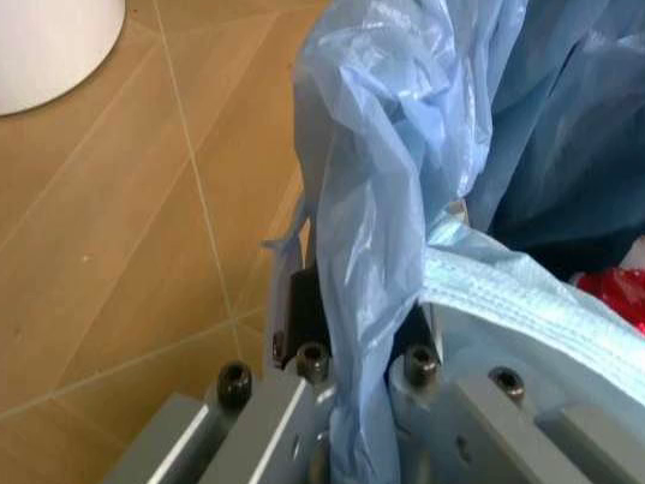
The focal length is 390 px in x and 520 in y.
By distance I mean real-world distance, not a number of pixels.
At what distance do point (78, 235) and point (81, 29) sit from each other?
0.227 m

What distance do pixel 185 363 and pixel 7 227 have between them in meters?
0.268

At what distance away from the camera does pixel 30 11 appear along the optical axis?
1.557 feet

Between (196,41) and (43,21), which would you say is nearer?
(43,21)

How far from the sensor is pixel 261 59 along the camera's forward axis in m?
0.657

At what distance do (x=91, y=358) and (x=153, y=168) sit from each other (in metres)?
0.211

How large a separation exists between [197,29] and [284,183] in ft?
0.906

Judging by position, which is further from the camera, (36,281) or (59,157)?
(59,157)

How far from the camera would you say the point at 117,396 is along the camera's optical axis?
42.6cm

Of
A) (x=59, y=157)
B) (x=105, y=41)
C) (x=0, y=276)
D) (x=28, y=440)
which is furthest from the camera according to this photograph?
(x=105, y=41)

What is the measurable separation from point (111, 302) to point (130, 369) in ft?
0.232

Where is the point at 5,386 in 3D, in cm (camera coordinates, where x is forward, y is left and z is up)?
(41.0, 35.0, -11.9)

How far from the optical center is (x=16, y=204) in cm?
49.3

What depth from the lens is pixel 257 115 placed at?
0.609m

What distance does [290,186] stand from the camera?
56.6cm

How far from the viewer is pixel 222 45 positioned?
65.8 cm

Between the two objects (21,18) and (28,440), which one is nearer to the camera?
(28,440)

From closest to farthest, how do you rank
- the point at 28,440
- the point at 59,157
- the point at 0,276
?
1. the point at 28,440
2. the point at 0,276
3. the point at 59,157

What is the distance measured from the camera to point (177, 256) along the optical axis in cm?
50.1

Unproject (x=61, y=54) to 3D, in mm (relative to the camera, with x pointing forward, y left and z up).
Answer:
(531, 362, 195)

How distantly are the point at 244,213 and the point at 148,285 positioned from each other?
0.144 m

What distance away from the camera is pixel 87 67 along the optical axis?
1.878 ft

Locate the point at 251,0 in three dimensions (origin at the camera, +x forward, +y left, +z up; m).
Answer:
(0.711, 0.130, 0.328)
